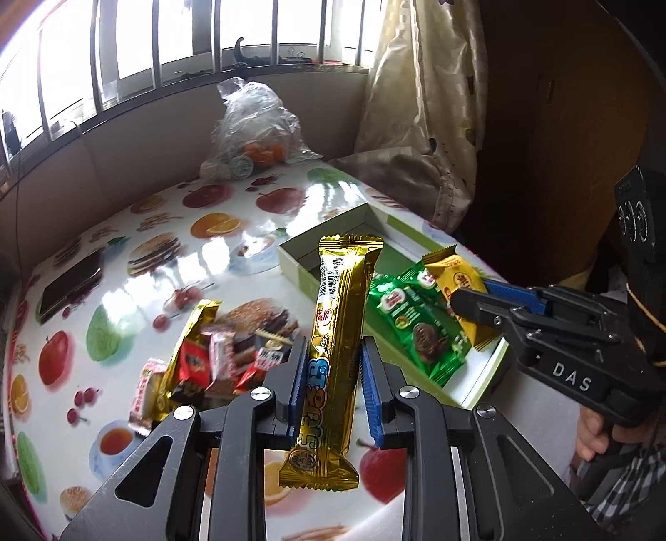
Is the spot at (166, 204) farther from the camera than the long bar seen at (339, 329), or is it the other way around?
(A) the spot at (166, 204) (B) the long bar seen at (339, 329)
A

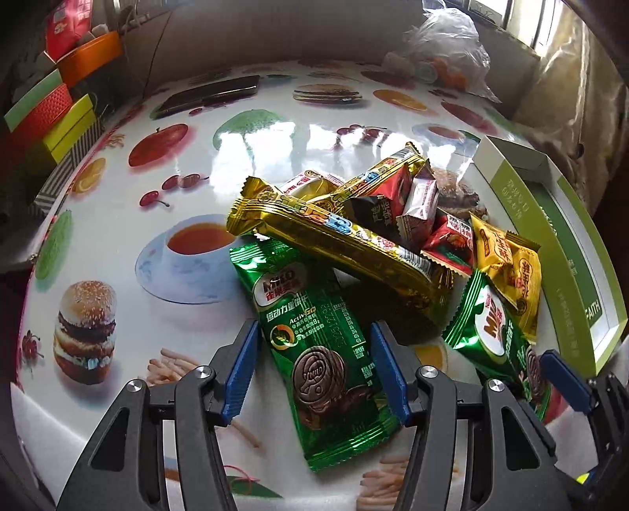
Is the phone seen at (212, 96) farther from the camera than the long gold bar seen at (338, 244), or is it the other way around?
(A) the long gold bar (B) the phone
B

